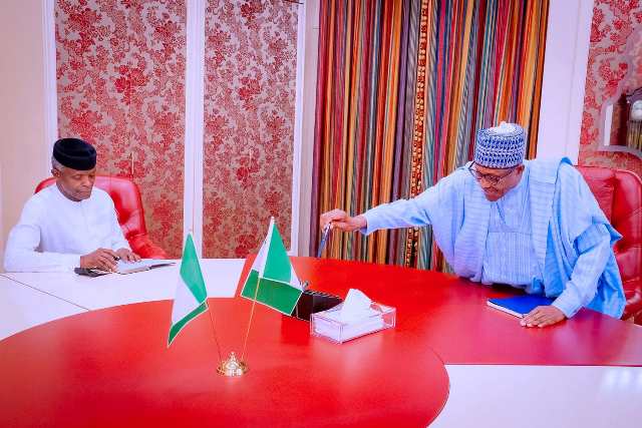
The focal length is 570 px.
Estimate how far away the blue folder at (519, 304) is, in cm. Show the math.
Edges: (489, 306), (552, 299)
Physical size ≈ 21.1 cm
Size in pixels = √((552 - 489)² + (306 - 299)²) = 63 px
Distance = focal length · physical size / size in pixels = 570 · 21.1 / 63 = 190.9 cm
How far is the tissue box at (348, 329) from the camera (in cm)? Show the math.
Edges: (312, 333), (394, 308)
Physical size ≈ 23.9 cm
Size in pixels = √((394 - 312)² + (333 - 308)²) = 86 px
Distance = focal length · physical size / size in pixels = 570 · 23.9 / 86 = 158.4 cm
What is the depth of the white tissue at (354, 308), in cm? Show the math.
Edges: (354, 288), (354, 322)
Physical size ≈ 9.5 cm
Size in pixels = 322 - 288 = 34 px
Distance = focal length · physical size / size in pixels = 570 · 9.5 / 34 = 159.3 cm
